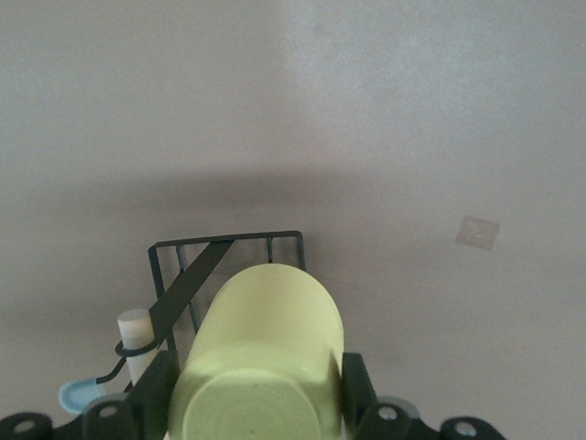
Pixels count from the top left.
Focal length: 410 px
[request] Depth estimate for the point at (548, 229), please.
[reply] 0.327 meters
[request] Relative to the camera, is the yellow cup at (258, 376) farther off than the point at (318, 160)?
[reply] No
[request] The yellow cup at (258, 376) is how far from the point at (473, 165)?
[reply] 0.262 meters
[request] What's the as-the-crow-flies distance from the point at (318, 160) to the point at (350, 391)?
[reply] 0.225 meters
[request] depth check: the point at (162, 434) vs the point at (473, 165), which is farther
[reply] The point at (473, 165)
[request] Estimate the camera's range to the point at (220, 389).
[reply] 0.127 meters
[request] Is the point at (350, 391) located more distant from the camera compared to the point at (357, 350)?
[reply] No
